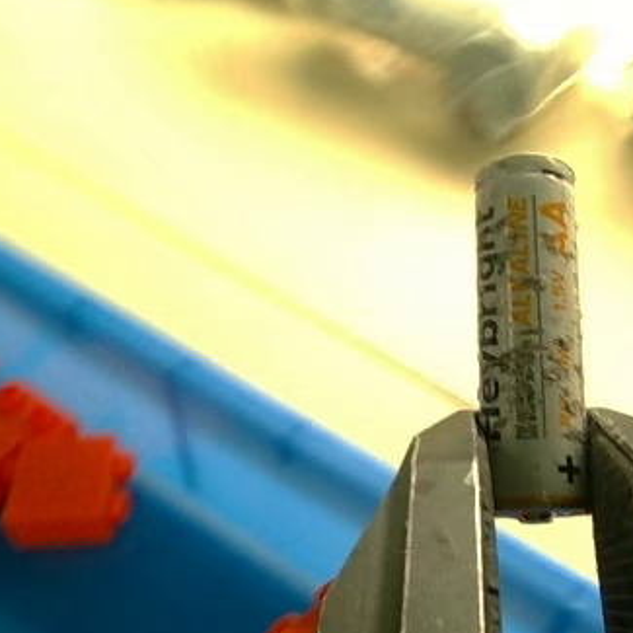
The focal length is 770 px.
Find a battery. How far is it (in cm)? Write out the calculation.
Pixel: (528, 330)
Edge pixels: (480, 336), (581, 334)
Apparent size = sqrt((581 - 480)**2 + (336 - 334)**2) = 101 px
Real size ~ 1.3 cm
Distance from the camera = focal length * real size / apparent size = 770 * 1.3 / 101 = 9.9 cm
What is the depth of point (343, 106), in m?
0.409
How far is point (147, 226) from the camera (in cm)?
33.3
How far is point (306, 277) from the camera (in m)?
0.317
